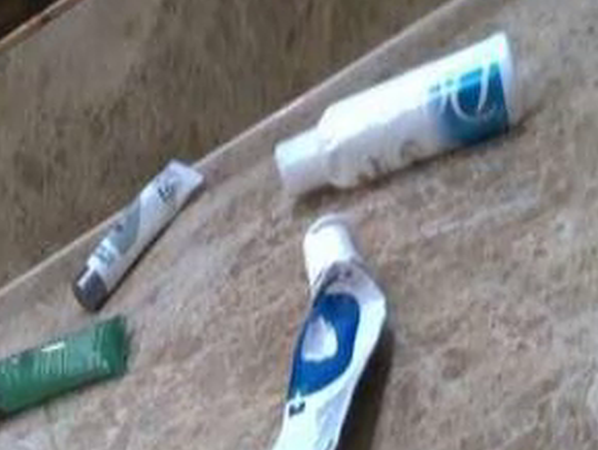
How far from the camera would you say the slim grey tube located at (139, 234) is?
about 46.6 centimeters

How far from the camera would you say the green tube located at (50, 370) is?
about 38.7 centimeters

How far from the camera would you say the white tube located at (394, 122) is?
about 38.7 centimeters

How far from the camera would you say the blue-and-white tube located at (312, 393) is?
about 30.1 centimeters

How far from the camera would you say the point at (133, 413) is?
about 35.4 centimeters

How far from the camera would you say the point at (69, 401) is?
about 38.7 centimeters

